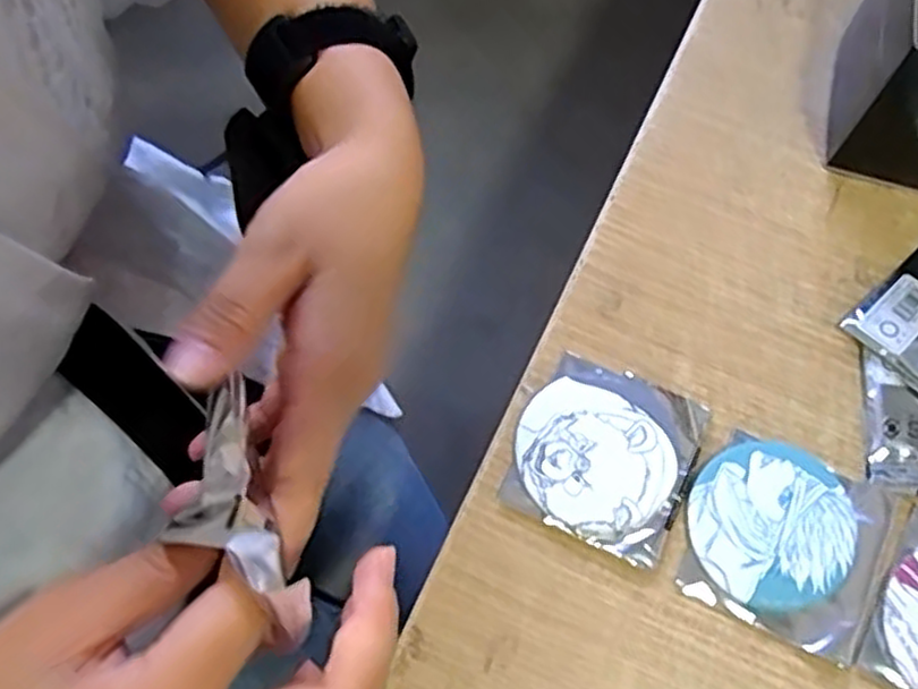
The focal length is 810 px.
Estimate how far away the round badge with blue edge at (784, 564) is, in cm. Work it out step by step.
Opposite edges: (685, 498), (879, 588)
Actual size: about 8.2 cm
Size in pixels = sqrt((879 - 685)^2 + (588 - 498)^2) = 214 px
Distance from the camera = focal length * actual size / size in pixels = 810 * 8.2 / 214 = 31.0 cm
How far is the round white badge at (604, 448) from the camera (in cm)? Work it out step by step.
Opposite edges: (516, 423), (682, 495)
Actual size: about 7.2 cm
Size in pixels = sqrt((682 - 516)^2 + (495 - 423)^2) = 181 px
Distance from the camera = focal length * actual size / size in pixels = 810 * 7.2 / 181 = 32.2 cm
